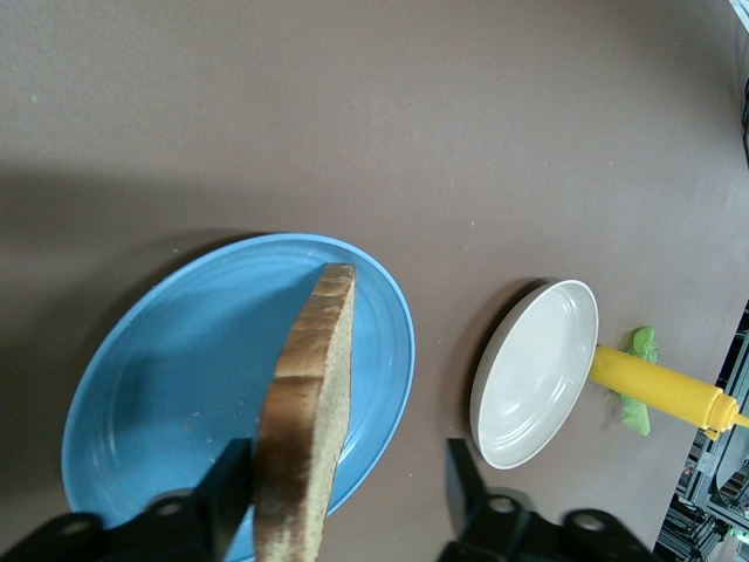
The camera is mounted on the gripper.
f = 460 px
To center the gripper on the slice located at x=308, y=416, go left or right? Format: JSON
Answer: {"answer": "left"}
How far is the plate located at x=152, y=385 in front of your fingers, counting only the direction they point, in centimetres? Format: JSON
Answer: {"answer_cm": 5.9}
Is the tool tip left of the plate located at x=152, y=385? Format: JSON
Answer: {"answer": false}
